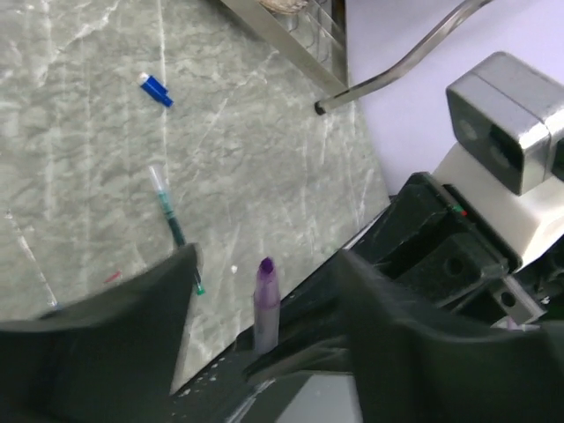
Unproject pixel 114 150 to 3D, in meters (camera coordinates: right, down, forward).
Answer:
(-0.155, -0.059, 0.319)

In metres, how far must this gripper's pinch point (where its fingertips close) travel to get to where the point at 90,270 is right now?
0.215

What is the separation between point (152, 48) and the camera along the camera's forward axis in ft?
1.179

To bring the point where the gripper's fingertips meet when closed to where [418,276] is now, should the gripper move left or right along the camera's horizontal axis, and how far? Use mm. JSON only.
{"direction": "right", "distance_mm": 65}

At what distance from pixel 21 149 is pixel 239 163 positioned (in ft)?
0.729

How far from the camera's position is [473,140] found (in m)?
0.141

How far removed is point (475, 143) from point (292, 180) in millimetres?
363

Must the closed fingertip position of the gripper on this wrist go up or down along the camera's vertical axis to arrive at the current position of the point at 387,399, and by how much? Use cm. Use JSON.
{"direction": "down", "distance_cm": 2.6}

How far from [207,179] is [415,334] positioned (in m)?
0.350

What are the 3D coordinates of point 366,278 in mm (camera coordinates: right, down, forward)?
(26, 20, 106)

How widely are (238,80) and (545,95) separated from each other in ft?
1.263

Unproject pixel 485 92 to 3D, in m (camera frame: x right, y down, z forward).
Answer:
(0.074, -0.044, 0.123)

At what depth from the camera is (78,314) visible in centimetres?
7.4

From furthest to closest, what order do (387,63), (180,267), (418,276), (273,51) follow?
(387,63)
(273,51)
(418,276)
(180,267)

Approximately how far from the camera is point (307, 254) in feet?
1.651

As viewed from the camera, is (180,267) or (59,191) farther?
(59,191)

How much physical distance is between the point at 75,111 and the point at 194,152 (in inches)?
4.75

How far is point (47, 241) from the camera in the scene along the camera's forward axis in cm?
27.3

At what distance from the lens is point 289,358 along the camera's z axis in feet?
0.534

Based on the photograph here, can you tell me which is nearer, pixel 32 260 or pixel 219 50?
pixel 32 260

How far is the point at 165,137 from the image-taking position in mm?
359

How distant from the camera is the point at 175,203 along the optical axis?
0.359m

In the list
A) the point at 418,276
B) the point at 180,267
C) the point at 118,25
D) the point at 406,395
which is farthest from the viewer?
the point at 118,25

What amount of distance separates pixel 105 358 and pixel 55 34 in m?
0.328

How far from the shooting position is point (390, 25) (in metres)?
0.639

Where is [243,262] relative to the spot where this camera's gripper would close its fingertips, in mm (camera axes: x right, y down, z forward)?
(-39, 40, 266)

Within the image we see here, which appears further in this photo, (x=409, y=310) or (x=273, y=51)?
(x=273, y=51)
